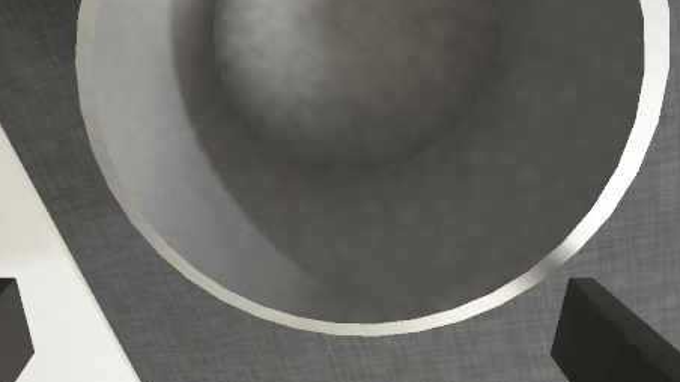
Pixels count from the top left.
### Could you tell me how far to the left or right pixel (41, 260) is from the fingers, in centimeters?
10.7 centimeters to the left

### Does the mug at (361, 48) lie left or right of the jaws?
right

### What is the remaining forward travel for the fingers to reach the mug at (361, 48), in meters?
0.074 meters

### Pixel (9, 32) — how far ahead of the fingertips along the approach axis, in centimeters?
9.4 centimeters

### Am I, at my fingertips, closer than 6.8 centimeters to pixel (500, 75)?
no

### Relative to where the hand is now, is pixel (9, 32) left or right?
left

